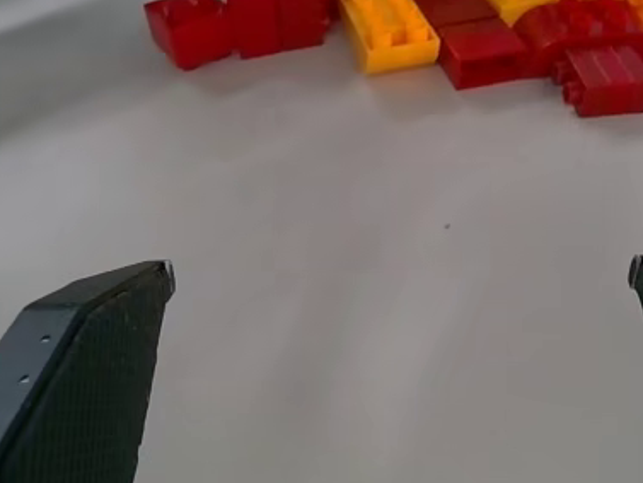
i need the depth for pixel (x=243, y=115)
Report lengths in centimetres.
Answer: Close to 27.8 cm.
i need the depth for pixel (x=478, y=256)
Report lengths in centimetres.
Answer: Close to 21.6 cm.
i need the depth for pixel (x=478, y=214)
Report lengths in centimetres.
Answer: Close to 22.9 cm.
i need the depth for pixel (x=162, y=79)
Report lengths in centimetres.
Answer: Close to 30.0 cm.
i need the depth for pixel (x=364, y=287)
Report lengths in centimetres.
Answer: Close to 21.2 cm.
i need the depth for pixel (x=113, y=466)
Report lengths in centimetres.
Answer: Close to 7.9 cm.
